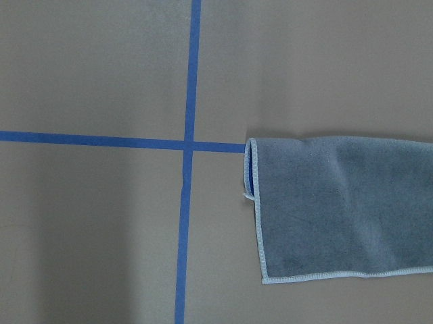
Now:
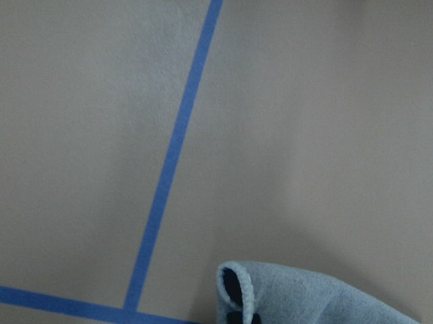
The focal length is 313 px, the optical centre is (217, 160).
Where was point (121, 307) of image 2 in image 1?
[183, 140]
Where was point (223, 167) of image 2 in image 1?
[233, 34]
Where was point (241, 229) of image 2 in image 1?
[255, 78]
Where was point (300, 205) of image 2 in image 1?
[298, 52]
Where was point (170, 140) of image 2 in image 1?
[190, 23]
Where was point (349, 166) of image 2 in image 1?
[335, 14]
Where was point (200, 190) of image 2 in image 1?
[220, 55]
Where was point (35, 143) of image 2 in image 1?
[101, 44]
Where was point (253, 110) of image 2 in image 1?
out of view
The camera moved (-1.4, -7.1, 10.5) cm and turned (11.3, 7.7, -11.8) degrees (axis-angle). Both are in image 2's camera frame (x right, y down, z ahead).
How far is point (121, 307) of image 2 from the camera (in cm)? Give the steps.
In image 1: (183, 140)
Lens distortion: small
With the camera's turn undone = (183, 140) rotated by (-11.3, -7.7, 11.8) degrees = (138, 191)
Shift in y = 191 - 307 = -116 px
Pixels from centre = 191 - 160 = 31 px
Depth = (focal length * move down - pixels from centre * move ahead) / shift = (313 * (-7.1) - 31 * 10.5) / (-116) = (-2222.3 - 325.5) / (-116) = -2547.8 / (-116) = 22.0 cm
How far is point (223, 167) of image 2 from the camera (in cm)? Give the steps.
In image 1: (233, 34)
Lens distortion: small
With the camera's turn undone = (233, 34) rotated by (-11.3, -7.7, 11.8) degrees = (209, 102)
Shift in y = 102 - 167 = -65 px
Pixels from centre = 102 - 160 = -58 px
Depth = (focal length * move down - pixels from centre * move ahead) / shift = (313 * (-7.1) - (-58) * 10.5) / (-65) = (-2222.3 - (-609)) / (-65) = -1613.3 / (-65) = 24.8 cm
